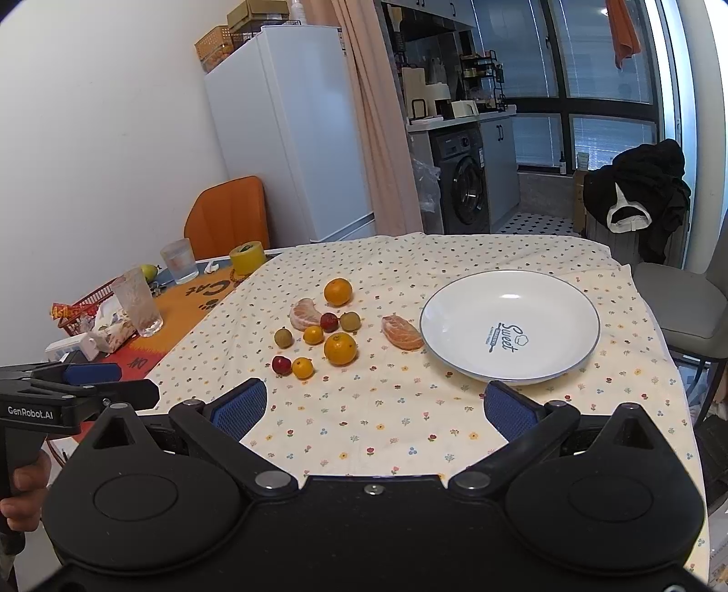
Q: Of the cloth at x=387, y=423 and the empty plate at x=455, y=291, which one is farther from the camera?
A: empty plate
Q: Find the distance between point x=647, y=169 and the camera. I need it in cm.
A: 83.4
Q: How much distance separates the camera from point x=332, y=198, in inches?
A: 50.0
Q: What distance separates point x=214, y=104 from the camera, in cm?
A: 121.8
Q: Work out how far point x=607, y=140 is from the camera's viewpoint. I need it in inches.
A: 79.0
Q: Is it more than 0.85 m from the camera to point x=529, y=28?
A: yes
